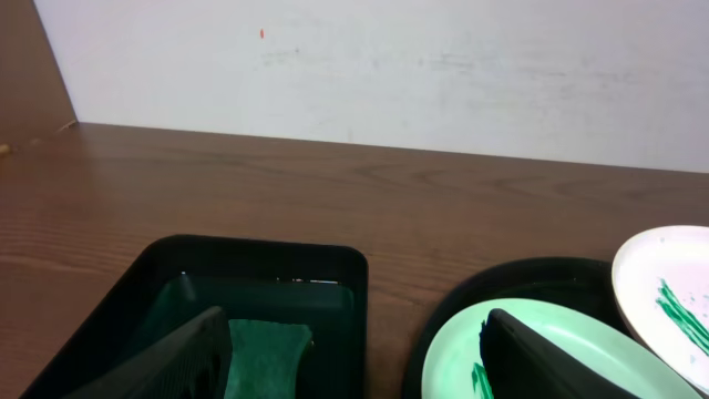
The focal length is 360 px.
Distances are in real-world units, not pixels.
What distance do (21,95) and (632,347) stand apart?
0.812 m

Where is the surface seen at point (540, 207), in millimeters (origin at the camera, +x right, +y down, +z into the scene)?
(241, 10, 472)

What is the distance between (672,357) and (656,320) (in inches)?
1.21

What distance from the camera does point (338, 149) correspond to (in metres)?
0.591

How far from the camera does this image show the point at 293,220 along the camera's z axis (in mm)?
420

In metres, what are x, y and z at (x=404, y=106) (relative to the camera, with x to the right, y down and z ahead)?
(0.076, -0.149, 0.575)

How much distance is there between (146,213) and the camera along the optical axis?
0.417 m

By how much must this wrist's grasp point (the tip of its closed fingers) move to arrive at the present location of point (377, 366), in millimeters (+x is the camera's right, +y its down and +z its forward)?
(16, 91, 173)

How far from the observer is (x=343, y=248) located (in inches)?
12.34

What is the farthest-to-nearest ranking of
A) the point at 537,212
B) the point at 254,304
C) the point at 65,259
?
the point at 537,212 > the point at 65,259 > the point at 254,304

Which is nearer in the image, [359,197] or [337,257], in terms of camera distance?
[337,257]

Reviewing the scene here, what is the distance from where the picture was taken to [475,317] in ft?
0.932

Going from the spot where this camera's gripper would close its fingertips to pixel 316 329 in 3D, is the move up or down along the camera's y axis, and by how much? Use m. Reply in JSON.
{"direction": "down", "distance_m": 0.070}

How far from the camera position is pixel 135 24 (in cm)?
54.6

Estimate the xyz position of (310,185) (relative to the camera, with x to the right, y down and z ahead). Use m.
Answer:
(-0.063, -0.020, 0.489)

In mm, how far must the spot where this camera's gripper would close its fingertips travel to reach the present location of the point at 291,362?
162

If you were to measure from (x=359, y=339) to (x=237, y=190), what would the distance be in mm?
275

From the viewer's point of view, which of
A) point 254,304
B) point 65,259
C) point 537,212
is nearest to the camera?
point 254,304

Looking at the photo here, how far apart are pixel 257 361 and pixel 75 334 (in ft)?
0.386

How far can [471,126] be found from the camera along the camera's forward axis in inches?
22.94

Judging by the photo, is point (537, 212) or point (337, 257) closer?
point (337, 257)

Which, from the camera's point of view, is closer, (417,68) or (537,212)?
(537,212)

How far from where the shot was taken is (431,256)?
37.8cm

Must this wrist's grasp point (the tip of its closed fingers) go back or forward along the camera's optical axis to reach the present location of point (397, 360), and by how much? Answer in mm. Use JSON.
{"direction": "forward", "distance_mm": 178}

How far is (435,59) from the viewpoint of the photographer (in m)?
0.535

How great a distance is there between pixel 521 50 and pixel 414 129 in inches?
7.49

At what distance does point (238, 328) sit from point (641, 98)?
0.639m
